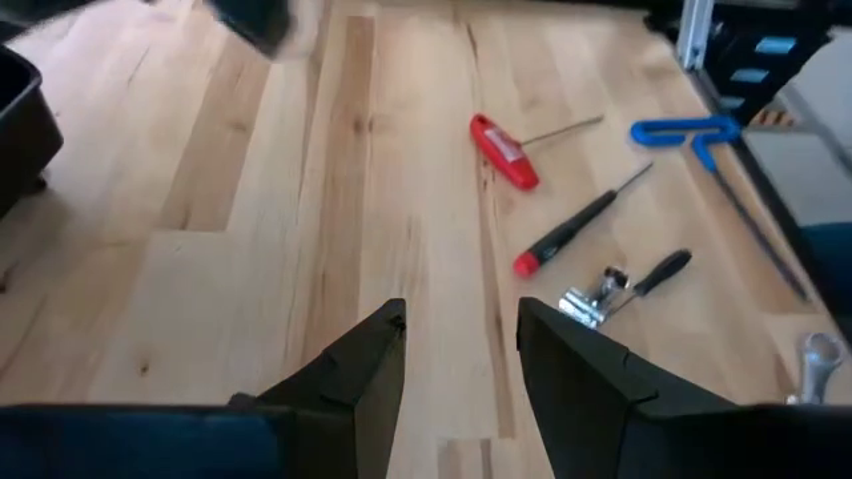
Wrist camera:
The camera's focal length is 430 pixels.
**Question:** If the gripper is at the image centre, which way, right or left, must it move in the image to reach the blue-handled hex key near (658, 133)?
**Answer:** right

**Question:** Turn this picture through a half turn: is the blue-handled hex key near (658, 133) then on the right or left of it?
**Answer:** left

